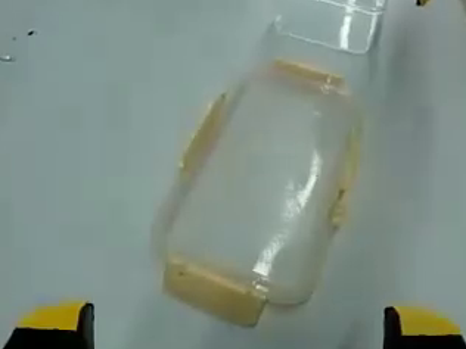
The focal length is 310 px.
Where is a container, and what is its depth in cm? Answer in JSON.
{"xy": [249, 220], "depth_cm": 19.8}
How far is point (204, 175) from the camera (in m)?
0.216
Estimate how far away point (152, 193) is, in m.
0.211
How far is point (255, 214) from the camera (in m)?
0.200
